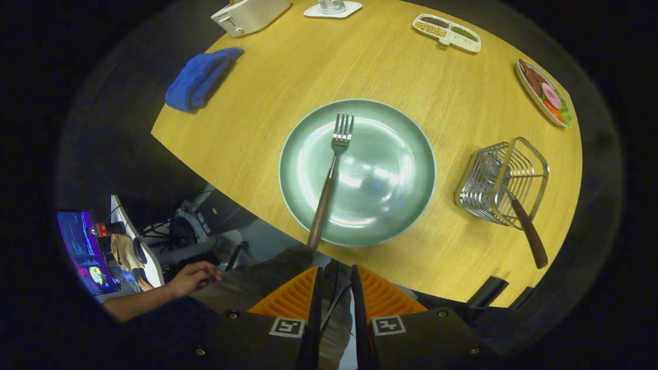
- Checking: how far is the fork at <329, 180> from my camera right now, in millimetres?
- Depth: 248 millimetres.
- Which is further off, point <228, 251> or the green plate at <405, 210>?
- That would be point <228, 251>.
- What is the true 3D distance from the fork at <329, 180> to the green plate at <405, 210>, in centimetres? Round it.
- My estimate is 11 centimetres.
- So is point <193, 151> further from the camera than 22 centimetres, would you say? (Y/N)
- Y.
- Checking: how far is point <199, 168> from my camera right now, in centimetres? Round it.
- 32 centimetres, roughly.
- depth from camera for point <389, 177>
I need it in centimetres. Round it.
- It's about 25 centimetres away.
